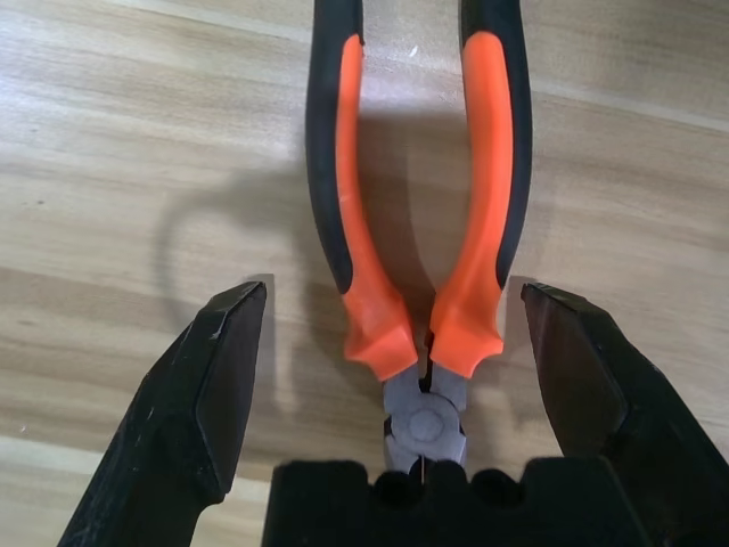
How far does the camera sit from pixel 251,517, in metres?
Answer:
0.154 m
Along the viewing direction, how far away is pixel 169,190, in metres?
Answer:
0.132 m
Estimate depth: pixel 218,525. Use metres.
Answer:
0.155 m
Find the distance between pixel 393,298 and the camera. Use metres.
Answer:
0.123 m
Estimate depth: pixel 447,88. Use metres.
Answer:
0.124 m
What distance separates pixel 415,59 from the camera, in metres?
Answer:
0.123 m
